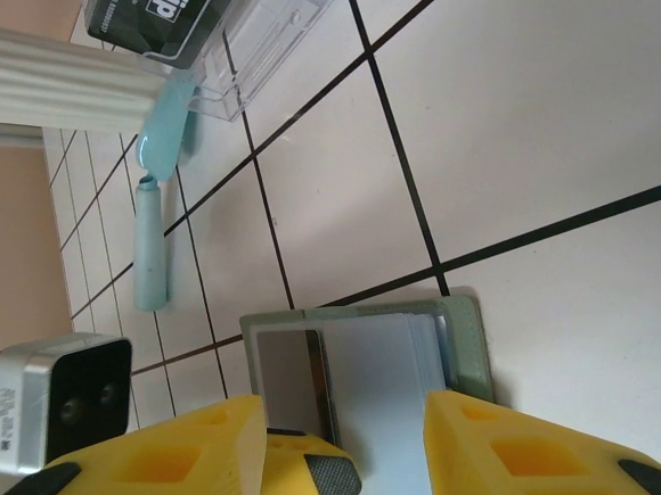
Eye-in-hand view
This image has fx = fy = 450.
distance from camera to the spot at x=504, y=241:
0.158 m
depth to the spot at x=27, y=60:
0.287 m
depth reading for the spot at x=413, y=117:
0.183 m
the spot at x=406, y=484 → the spot at x=413, y=117 length:
0.151 m
farther object (the spot at x=252, y=258 | the spot at x=598, y=7):
The spot at x=252, y=258
the spot at x=27, y=60 ↔ the spot at x=598, y=7 distance:
0.318 m
